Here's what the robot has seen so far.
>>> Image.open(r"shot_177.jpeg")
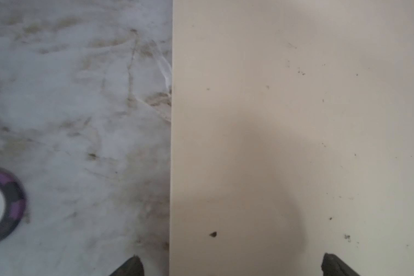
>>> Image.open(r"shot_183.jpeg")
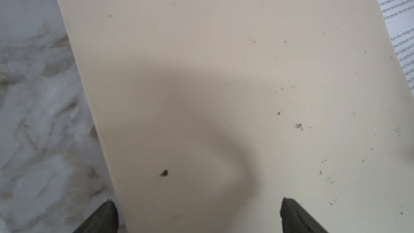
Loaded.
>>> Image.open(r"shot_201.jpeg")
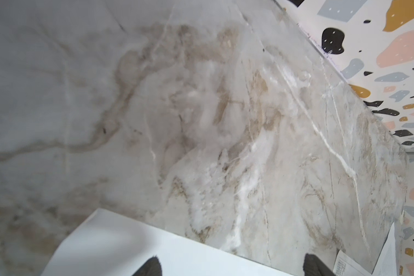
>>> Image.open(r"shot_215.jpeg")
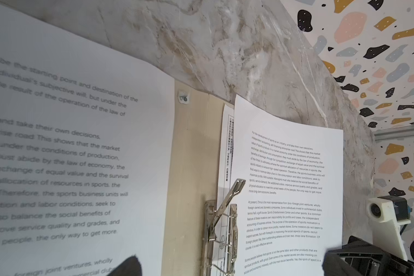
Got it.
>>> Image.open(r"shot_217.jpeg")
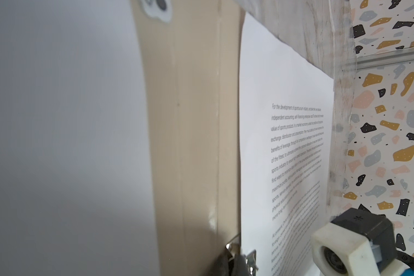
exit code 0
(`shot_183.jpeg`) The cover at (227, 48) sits eight centimetres from the gripper's fingertips.
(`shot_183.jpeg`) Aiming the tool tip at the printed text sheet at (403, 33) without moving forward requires nineteen centimetres to the right and five centimetres up.
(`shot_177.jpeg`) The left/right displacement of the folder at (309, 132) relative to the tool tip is five centimetres to the right.
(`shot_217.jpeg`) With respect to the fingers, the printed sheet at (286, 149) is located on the right.
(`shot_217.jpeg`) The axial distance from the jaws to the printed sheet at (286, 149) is seven centimetres.
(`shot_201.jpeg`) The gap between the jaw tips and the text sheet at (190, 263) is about four centimetres.
